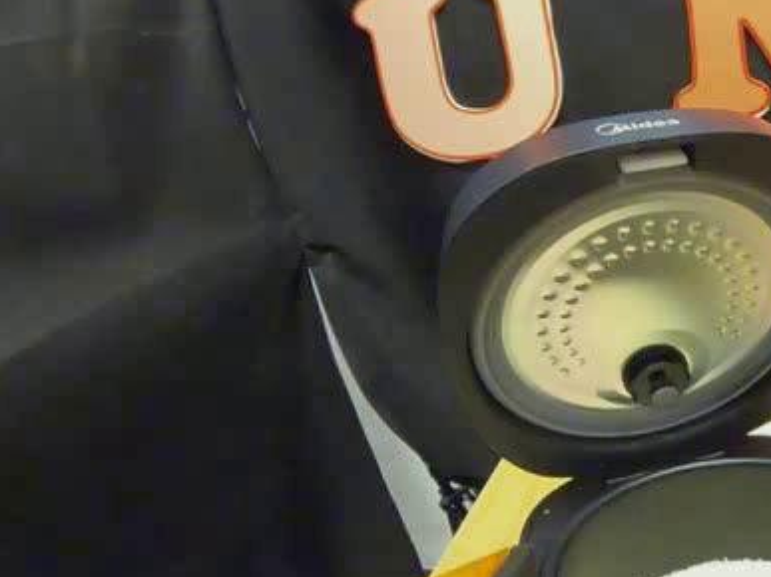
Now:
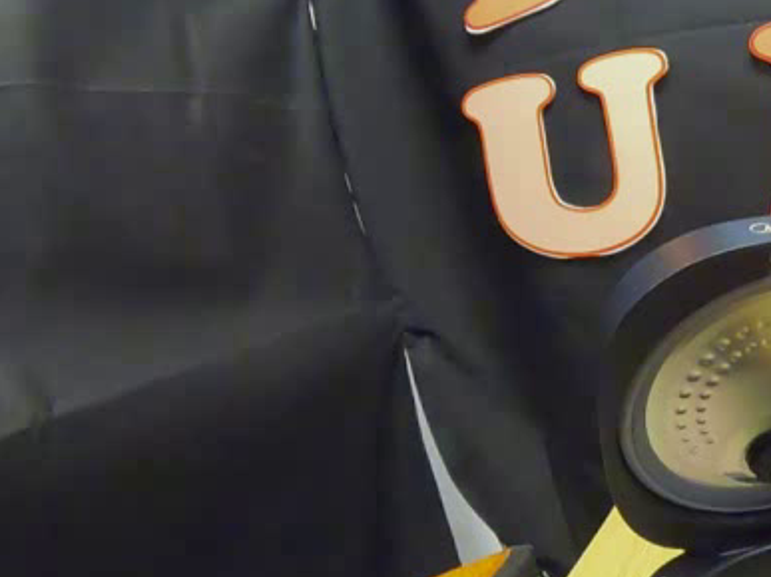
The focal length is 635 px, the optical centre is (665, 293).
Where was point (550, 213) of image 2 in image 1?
[445, 117]
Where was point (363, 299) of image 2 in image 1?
[262, 219]
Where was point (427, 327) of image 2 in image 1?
[329, 242]
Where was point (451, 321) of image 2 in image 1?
[353, 233]
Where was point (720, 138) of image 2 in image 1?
[618, 33]
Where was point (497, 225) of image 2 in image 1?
[392, 132]
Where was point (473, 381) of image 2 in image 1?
[377, 299]
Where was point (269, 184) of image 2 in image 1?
[160, 113]
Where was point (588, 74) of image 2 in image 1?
out of view
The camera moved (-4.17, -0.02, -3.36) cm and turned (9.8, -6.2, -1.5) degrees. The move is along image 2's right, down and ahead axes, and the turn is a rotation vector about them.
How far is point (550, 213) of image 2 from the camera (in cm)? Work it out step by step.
Same point in image 1: (445, 117)
Lens distortion: too large to triangulate
Depth by eye ≈ 91.6 cm
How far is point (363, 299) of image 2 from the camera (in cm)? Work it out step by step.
Same point in image 1: (262, 219)
Lens distortion: too large to triangulate
Depth by eye ≈ 94.3 cm
